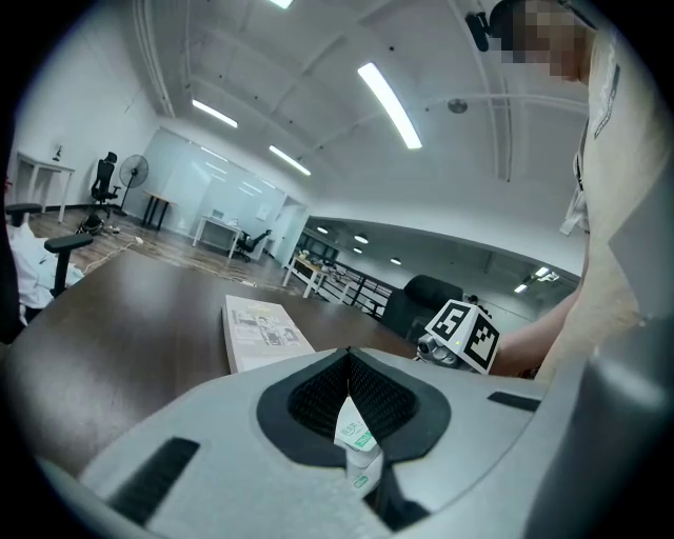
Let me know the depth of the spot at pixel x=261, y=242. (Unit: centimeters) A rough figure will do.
443 centimeters.
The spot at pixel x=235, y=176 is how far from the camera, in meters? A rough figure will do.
3.51 meters.
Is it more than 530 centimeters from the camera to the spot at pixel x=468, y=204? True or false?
False.
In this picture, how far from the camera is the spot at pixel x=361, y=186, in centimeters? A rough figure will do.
389 centimeters.
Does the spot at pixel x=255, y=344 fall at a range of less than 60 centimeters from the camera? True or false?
True.
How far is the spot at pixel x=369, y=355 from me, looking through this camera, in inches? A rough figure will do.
4 inches.
